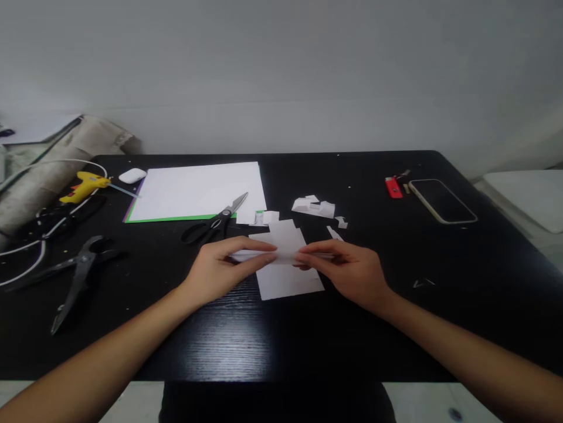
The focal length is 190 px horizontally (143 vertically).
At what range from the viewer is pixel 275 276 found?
0.311 metres

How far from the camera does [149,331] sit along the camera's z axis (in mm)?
196

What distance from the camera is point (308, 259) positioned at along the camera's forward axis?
25.4cm

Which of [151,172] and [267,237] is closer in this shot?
[267,237]

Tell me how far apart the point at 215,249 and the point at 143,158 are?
81.2cm

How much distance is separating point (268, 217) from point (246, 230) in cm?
5.7

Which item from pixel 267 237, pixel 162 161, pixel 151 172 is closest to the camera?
pixel 267 237

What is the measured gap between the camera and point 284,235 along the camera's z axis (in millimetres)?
353

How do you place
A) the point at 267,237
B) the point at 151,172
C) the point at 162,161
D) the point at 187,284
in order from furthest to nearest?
the point at 162,161 → the point at 151,172 → the point at 267,237 → the point at 187,284

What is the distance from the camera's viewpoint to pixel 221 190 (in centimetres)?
42.5

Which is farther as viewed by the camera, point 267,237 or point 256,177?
point 256,177

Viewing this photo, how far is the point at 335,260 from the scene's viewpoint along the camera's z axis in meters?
0.279

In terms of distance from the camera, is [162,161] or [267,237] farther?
[162,161]

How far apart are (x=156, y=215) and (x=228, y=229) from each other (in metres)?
0.162

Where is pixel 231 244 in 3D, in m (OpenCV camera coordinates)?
(-0.065, 0.056, 0.235)

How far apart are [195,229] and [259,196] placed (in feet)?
0.545

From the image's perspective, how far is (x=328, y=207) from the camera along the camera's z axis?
15.85 inches

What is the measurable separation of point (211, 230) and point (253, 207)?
0.108m

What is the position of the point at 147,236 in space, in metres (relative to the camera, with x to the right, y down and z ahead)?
(-0.269, 0.066, 0.349)

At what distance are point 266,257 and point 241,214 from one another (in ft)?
0.530

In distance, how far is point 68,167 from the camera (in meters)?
0.429

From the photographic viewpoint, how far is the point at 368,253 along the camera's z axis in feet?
0.812

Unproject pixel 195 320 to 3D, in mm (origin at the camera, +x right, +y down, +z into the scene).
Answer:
(-252, 423, 526)
